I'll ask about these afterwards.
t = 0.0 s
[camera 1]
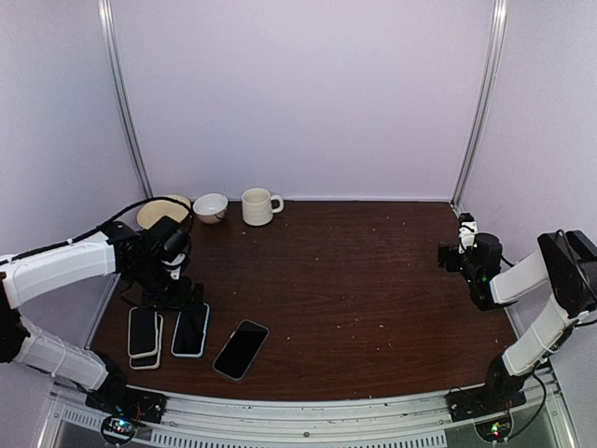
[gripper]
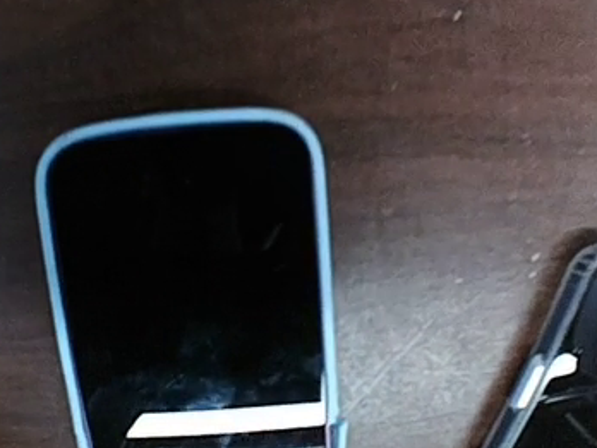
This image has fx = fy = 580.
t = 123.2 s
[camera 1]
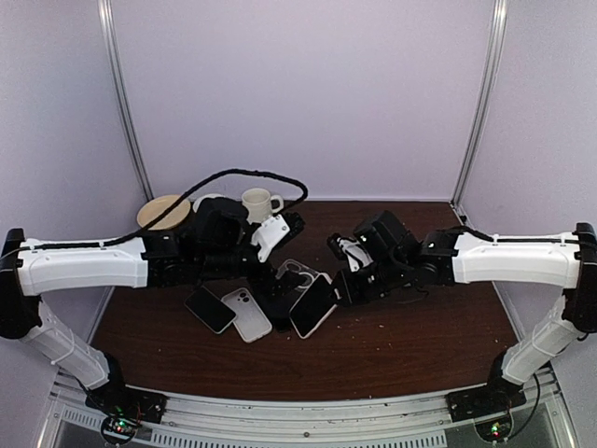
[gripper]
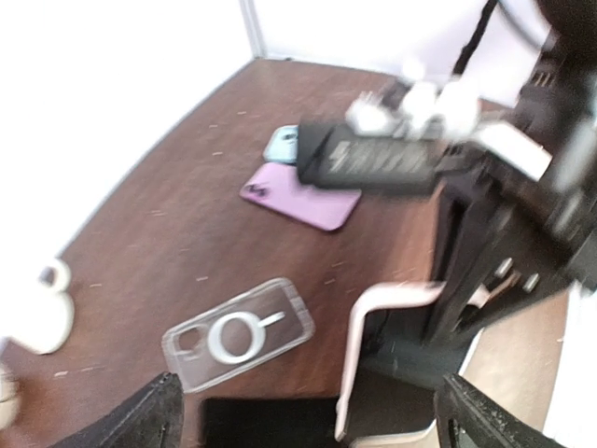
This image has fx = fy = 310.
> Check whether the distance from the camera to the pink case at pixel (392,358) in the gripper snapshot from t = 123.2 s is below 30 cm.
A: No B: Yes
B
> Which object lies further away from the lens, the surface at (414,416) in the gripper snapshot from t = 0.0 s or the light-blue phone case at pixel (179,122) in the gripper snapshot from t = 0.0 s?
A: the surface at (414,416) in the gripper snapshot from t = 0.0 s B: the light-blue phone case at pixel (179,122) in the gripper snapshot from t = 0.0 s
A
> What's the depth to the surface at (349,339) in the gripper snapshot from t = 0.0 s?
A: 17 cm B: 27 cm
A
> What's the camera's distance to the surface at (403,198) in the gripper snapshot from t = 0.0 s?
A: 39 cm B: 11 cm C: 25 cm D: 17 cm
D
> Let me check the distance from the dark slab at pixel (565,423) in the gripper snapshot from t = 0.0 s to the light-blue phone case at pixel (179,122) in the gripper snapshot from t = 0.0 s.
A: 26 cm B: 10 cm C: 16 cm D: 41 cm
C
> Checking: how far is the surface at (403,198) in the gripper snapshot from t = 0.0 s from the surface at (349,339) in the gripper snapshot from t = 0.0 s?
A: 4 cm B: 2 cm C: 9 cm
A
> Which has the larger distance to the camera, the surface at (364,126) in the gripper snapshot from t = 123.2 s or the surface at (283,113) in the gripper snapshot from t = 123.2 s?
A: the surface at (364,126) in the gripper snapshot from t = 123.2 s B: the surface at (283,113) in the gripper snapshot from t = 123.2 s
B
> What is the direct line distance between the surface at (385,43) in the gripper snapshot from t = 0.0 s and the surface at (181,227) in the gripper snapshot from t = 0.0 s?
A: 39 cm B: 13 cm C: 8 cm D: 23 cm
C
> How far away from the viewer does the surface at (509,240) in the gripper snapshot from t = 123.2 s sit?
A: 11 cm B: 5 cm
A
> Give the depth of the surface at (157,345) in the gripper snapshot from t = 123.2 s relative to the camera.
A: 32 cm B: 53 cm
A
